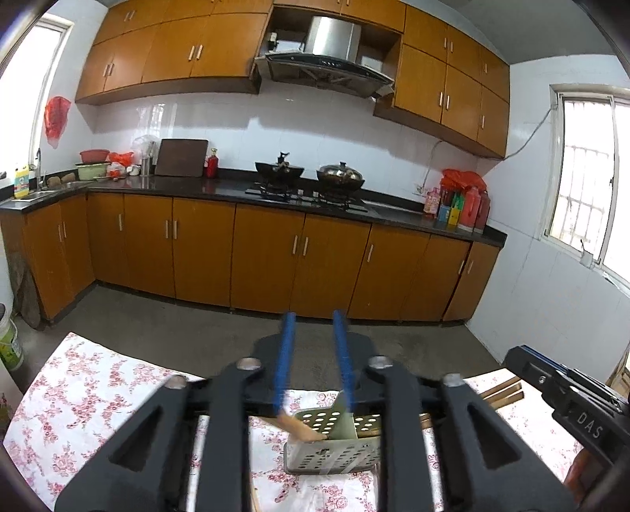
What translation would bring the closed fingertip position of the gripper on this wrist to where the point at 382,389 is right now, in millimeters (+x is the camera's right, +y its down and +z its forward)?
(24, 11, -58)

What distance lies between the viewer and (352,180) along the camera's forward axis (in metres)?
1.46

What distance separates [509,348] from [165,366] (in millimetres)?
2233

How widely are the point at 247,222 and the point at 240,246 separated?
0.483ft

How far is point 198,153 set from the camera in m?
1.56

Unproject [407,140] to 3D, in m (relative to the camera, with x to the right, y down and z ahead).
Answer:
(0.762, -0.947, 1.729)

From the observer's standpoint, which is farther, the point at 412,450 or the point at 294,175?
the point at 294,175

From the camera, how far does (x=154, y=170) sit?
1.55 metres

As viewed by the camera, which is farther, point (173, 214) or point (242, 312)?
point (242, 312)

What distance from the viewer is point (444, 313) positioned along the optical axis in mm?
1692

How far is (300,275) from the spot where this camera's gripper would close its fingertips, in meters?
1.31

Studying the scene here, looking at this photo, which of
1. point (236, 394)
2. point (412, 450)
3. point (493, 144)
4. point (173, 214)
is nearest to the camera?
point (412, 450)

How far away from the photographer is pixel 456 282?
1.59m

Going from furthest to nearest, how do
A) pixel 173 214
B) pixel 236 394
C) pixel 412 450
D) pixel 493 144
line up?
1. pixel 493 144
2. pixel 173 214
3. pixel 236 394
4. pixel 412 450

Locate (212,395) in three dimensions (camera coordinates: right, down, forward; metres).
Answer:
(-0.033, 0.045, 0.064)

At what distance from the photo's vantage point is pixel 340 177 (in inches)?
56.61

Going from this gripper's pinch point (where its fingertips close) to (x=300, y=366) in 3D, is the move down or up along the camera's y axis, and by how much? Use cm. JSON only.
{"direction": "down", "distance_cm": 56.0}

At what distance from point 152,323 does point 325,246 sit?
116.9cm

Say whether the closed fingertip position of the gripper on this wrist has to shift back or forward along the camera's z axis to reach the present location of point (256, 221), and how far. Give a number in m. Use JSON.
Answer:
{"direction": "forward", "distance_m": 1.158}

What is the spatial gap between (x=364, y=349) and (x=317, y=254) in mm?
1304

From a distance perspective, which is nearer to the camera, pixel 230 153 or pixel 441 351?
pixel 441 351

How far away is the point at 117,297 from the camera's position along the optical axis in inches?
50.70

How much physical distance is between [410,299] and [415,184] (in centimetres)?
96.7

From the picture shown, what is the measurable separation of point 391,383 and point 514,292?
195.3 centimetres

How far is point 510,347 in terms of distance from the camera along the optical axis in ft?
4.15

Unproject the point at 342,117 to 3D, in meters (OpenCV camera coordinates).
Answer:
(0.214, -1.053, 1.630)

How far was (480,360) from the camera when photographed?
138.6 centimetres
